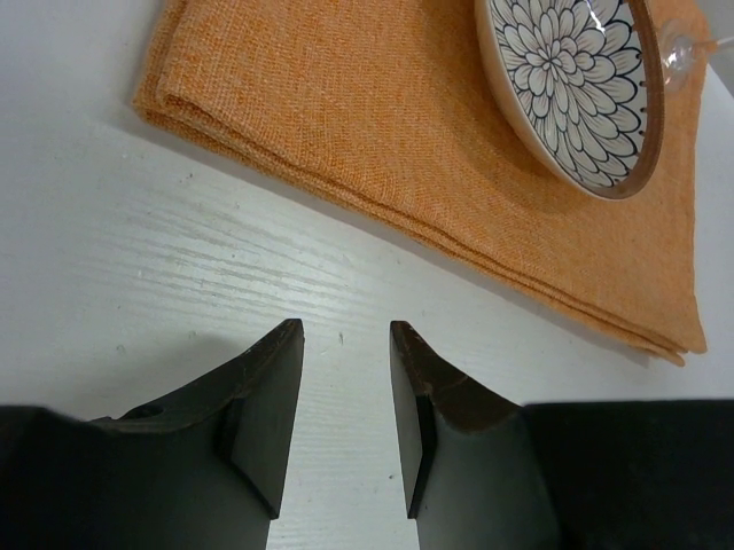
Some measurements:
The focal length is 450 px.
Of the spot at <203, 182> and the spot at <73, 243>, which lies nearer to the camera? spot at <73, 243>
Of the spot at <514, 120> and the white dinner table at pixel <172, 264>, which lies nearer to the camera? white dinner table at pixel <172, 264>
Of the spot at <185, 99> and the spot at <259, 305>, which lies nearer to the camera? spot at <185, 99>
Of the spot at <376, 521> and the spot at <444, 73>, which lies nearer to the camera? spot at <376, 521>
Give the 3D distance separating the spot at <514, 120> and the white dinner table at pixel <172, 264>. Give it in cm. Round it. Leave out the unit. 19
How far is the spot at <259, 305> away from the spot at <203, 182>? Give it in cm. Round it. Leave out the unit. 5
